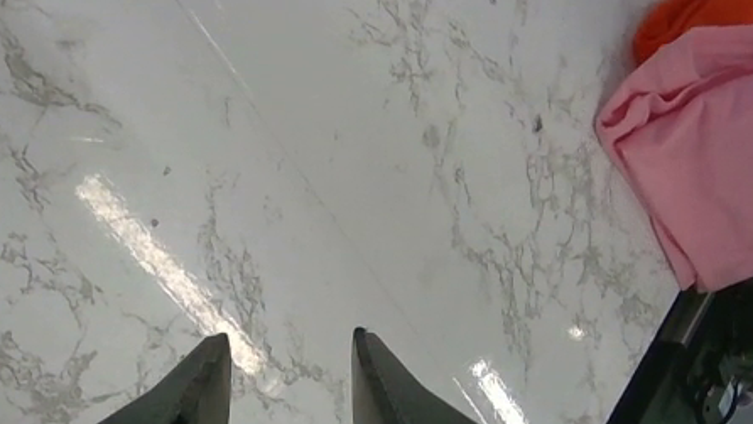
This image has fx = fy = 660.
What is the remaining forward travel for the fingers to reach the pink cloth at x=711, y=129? Roughly 286 millimeters.
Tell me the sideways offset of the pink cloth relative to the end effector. Right by 295 millimeters.
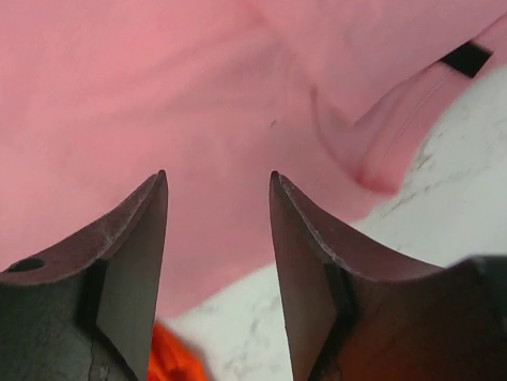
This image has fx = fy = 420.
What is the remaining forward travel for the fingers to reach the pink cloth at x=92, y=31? Roughly 99 millimeters.
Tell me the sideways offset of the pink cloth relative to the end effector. Left by 65 millimeters.
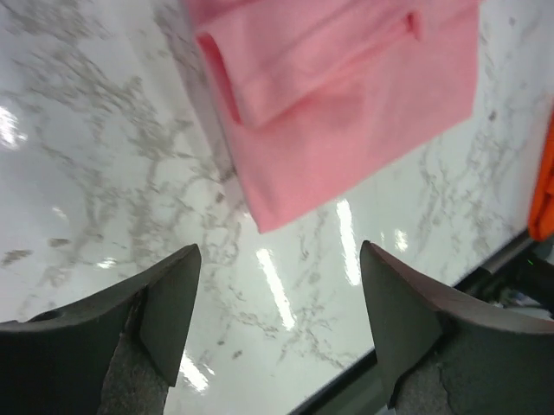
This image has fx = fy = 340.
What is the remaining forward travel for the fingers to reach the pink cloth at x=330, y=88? Roughly 103 millimeters.
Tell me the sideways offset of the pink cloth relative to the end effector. Right by 31 millimeters.
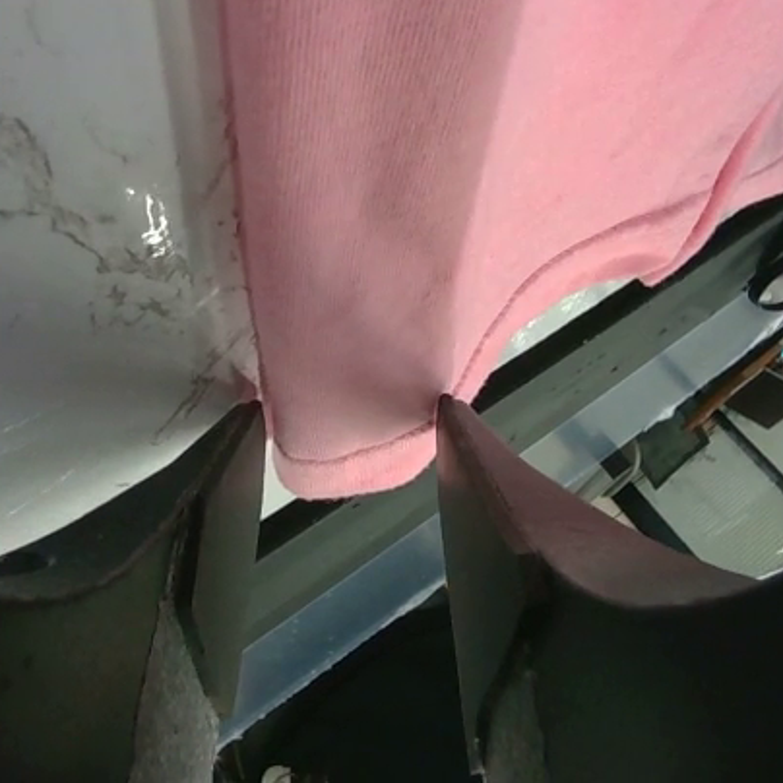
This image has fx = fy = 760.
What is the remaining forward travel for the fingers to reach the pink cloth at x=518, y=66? Roughly 6 millimeters.
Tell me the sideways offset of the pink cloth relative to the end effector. Right by 23 millimeters.
